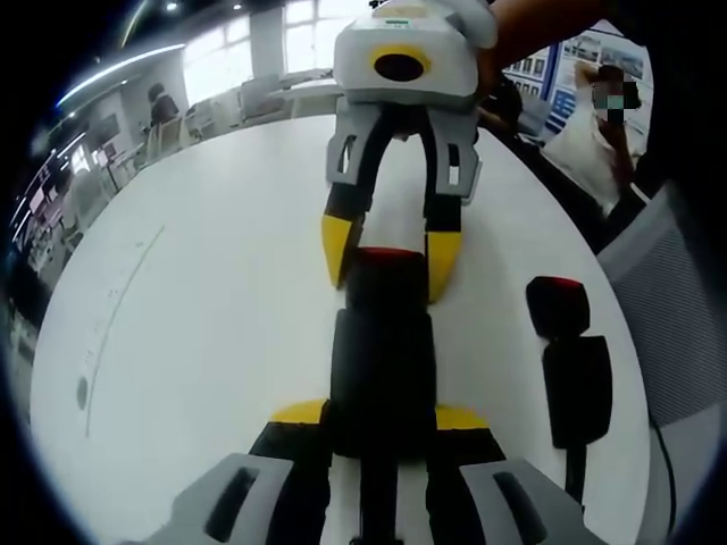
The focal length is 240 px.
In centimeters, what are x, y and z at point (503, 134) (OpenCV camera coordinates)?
(64.8, -79.9, 89.1)

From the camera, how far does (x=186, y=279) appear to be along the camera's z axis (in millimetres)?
176

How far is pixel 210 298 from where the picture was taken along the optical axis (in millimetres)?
165

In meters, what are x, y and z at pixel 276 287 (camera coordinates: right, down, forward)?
(-0.075, -0.004, 0.172)

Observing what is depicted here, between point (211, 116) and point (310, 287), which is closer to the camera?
point (310, 287)

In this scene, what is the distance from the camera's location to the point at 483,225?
0.726 feet

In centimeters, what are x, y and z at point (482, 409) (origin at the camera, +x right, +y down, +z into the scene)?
(6.5, 7.0, 12.3)

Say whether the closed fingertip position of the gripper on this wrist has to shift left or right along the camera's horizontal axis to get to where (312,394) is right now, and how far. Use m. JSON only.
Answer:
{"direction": "left", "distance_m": 0.040}

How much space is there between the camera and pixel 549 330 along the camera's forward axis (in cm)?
14.1

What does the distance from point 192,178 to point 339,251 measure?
1.307 feet

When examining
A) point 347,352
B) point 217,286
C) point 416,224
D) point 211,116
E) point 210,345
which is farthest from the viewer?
point 211,116

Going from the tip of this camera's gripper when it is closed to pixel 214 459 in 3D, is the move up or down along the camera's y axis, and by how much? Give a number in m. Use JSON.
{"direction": "down", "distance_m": 0.045}

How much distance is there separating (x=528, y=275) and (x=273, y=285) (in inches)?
8.52

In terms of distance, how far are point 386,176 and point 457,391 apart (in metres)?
0.248

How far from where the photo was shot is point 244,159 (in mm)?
332

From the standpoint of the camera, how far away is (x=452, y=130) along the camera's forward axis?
123 mm

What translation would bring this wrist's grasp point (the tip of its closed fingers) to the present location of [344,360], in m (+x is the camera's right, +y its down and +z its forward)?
(-0.018, -0.027, -0.006)

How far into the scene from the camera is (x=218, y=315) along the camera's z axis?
157 mm

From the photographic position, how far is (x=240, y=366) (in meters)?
0.136

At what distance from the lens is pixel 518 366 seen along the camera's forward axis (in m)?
0.137

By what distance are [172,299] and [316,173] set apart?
22.7 cm

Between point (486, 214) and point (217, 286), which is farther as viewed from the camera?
point (486, 214)

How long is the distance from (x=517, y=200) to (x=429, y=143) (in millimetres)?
188

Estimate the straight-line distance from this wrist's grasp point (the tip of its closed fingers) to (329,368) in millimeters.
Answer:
41

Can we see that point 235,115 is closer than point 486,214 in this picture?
No

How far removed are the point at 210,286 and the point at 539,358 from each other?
0.876 ft

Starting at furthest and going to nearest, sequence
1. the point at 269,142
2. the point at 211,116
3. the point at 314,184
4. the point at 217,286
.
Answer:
the point at 211,116 > the point at 269,142 > the point at 314,184 > the point at 217,286
